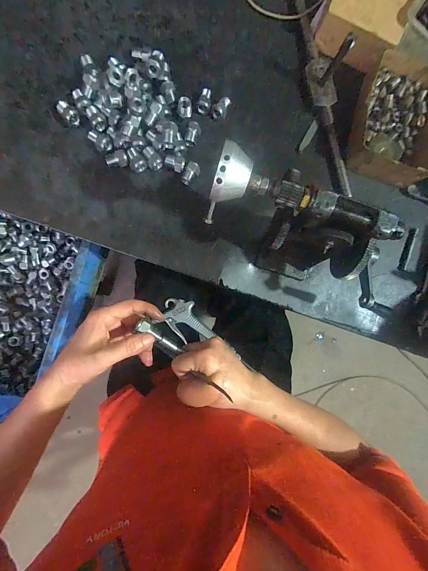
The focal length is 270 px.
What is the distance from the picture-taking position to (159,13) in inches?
17.12

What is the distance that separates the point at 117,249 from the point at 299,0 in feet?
1.652

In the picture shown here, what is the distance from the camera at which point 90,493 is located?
0.257 m

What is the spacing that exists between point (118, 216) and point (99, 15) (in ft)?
1.010

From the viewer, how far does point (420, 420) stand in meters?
1.166

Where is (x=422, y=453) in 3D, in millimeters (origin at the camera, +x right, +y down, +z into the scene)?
(931, 753, 1196)

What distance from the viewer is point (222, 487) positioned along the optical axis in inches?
8.63

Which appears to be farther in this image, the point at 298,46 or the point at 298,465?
the point at 298,46

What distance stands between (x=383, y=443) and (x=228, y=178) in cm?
148.0

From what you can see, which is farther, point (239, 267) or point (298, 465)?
point (239, 267)

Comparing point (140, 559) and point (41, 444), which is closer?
point (140, 559)

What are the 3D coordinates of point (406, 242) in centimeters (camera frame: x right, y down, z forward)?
(32.9, -7.2, 47.0)

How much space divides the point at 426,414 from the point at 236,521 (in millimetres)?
1367

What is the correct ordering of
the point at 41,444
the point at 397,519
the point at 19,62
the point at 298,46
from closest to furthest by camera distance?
the point at 397,519
the point at 41,444
the point at 19,62
the point at 298,46

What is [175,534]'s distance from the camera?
18.7cm

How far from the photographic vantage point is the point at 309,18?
0.468 m

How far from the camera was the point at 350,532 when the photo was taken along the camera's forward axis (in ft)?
0.657

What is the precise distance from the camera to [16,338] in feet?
1.750

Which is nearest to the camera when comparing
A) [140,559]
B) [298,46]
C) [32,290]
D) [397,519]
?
[140,559]

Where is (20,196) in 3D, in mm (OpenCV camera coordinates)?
(-276, -126, 390)

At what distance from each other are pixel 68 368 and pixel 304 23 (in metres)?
0.618

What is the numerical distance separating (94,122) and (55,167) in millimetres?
86

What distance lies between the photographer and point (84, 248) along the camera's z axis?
47.9 centimetres
